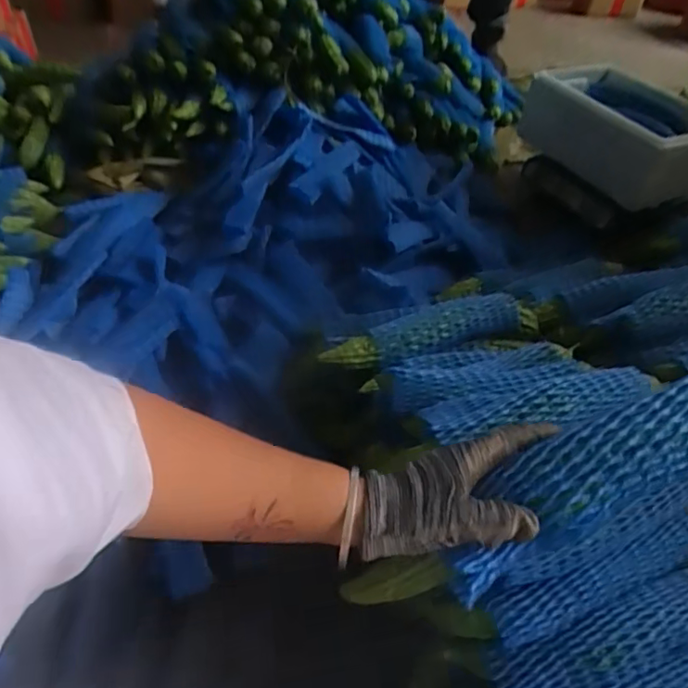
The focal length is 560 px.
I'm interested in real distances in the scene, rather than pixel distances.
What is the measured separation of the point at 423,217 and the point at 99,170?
2.295ft

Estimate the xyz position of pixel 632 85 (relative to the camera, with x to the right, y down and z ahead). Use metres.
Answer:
(0.697, -0.623, 1.339)

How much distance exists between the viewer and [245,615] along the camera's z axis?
632 mm

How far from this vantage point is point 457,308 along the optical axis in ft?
2.519

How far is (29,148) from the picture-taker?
3.964 ft

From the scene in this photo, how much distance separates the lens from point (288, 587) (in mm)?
635

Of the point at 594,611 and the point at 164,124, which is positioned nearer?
the point at 594,611

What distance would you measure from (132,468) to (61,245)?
89.4 cm

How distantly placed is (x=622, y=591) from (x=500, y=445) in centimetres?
24.8

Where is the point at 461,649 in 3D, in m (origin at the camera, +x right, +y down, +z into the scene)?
(0.104, 0.271, 0.493)

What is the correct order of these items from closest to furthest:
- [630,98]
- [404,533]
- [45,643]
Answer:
[404,533] → [45,643] → [630,98]

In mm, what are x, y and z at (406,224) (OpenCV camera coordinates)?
(119, -227, 1057)

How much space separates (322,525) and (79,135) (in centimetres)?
116.7

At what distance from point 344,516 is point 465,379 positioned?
301 millimetres

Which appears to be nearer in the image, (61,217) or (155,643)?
(155,643)

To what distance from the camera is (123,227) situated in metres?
1.087

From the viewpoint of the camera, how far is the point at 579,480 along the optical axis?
346 mm

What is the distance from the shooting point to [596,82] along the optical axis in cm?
133.6

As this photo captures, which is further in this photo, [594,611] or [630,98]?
[630,98]

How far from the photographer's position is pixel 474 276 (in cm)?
104.9

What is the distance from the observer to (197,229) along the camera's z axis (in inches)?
42.47

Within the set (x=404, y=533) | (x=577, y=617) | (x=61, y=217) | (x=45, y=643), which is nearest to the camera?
(x=404, y=533)

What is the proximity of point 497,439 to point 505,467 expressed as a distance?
0.064ft
